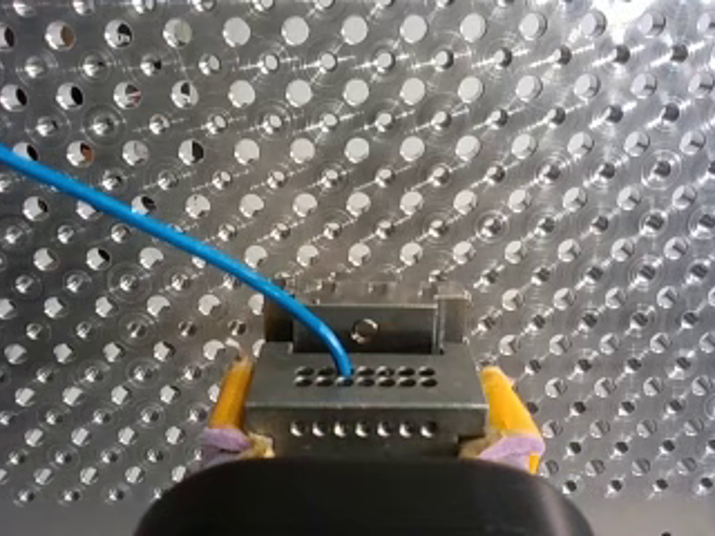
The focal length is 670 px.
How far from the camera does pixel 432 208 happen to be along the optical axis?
9.91 inches

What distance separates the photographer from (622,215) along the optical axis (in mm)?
253

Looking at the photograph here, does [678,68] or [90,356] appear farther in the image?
[90,356]

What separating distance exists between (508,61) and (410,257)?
7.8 cm

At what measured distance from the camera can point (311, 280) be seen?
0.855ft

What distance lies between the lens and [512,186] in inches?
9.81

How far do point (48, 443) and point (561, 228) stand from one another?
230 millimetres

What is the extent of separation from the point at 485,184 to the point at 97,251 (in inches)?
5.86

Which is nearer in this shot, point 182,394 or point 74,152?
point 74,152

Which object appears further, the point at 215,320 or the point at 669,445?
the point at 669,445

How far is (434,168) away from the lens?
0.25 meters

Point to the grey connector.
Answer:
(363, 391)

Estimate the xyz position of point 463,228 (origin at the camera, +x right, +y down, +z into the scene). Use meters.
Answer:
(0.040, -0.015, 0.254)

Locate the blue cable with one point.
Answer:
(106, 206)

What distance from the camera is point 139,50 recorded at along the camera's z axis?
0.23 metres

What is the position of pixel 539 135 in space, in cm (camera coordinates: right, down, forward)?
(6.5, -4.8, 24.3)

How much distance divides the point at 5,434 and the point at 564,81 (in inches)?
10.39

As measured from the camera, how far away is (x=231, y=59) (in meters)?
0.23

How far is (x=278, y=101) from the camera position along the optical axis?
239mm
